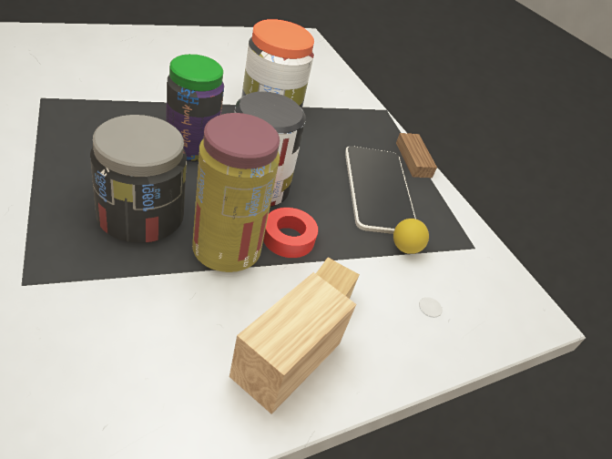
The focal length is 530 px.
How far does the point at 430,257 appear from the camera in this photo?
60.4 cm

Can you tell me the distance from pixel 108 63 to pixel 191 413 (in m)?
0.540

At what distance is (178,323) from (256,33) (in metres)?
0.364

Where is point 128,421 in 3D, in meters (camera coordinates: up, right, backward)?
(-0.145, -0.134, -0.409)

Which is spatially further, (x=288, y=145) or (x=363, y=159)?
(x=363, y=159)

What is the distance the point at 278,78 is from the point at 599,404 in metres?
1.241

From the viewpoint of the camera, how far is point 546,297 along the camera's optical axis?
59.5cm

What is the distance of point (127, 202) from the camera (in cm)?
48.9

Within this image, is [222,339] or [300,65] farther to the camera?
[300,65]

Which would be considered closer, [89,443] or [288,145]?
[89,443]

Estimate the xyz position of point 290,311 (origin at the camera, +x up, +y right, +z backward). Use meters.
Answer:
(-0.067, -0.013, -0.434)

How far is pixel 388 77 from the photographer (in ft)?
7.985

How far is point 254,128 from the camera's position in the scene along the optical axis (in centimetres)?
45.7

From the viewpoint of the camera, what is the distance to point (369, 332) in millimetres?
510

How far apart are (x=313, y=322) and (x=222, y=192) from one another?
134 mm

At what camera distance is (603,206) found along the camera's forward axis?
6.657 feet

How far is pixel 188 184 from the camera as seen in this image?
0.609 metres
